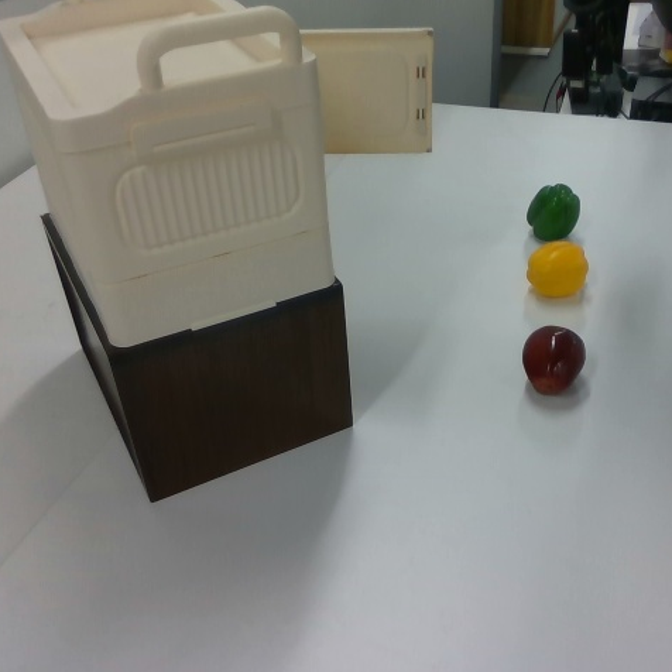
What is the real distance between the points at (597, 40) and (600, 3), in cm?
5.0
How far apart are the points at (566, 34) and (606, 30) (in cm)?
9.1
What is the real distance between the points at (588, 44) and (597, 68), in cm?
10.0
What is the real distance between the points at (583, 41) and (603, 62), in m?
0.13
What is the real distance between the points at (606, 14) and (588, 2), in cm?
7.2
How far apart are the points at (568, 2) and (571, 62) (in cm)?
7.5
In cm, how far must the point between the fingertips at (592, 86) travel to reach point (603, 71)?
4.3
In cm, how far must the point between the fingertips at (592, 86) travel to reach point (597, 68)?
4.4
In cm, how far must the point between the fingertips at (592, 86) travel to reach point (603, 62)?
4.6
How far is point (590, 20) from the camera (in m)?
1.10
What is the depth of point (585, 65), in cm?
112.2
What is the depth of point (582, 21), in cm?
110.0
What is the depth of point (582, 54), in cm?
109.3
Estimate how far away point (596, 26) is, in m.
1.12
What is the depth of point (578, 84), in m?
1.14
